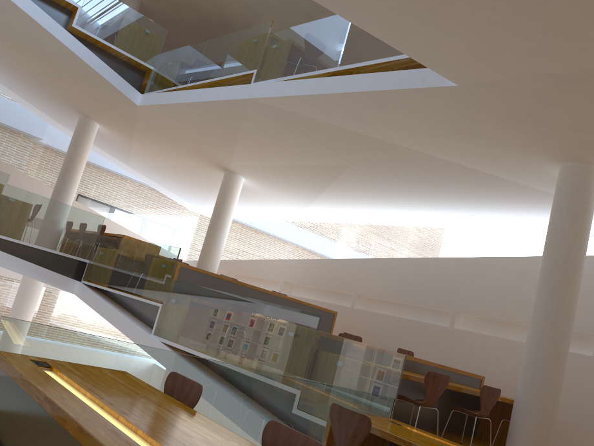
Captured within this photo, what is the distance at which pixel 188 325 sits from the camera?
7182 millimetres

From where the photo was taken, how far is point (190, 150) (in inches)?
451

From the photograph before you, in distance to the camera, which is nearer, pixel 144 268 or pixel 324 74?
pixel 324 74

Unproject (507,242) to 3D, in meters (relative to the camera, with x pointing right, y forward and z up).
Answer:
(3.26, 8.79, -0.30)

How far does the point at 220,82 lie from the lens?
8.67 metres

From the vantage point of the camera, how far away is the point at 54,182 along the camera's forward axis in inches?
542

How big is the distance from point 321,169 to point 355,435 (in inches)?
247

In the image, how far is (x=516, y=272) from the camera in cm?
840

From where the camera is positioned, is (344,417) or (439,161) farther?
(439,161)

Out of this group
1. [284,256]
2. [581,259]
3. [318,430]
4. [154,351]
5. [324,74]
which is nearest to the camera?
[154,351]

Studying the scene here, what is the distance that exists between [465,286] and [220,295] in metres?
4.11

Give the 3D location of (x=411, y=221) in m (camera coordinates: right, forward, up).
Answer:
(2.09, 10.36, 0.02)

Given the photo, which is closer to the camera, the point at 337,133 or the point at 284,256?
the point at 337,133

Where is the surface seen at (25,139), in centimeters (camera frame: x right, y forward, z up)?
(-628, 1334, 192)

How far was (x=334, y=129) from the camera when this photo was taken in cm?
780

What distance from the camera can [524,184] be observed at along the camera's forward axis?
749 cm

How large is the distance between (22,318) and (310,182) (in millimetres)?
6352

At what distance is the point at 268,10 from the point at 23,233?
20.7ft

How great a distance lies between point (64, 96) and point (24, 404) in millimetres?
10360

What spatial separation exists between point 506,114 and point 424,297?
4.48 m

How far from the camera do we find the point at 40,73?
11.0 m

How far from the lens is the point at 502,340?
8.22m

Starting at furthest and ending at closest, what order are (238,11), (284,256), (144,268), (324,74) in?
(284,256) > (238,11) > (144,268) > (324,74)
